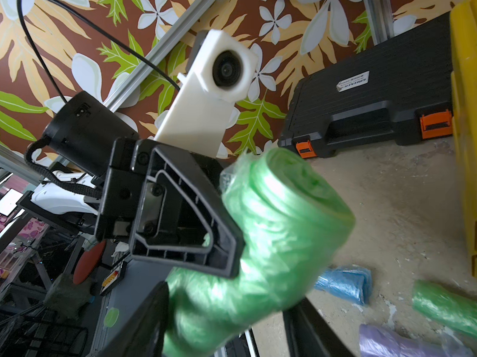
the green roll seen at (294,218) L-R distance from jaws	2.0cm right
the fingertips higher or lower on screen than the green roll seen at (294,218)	lower
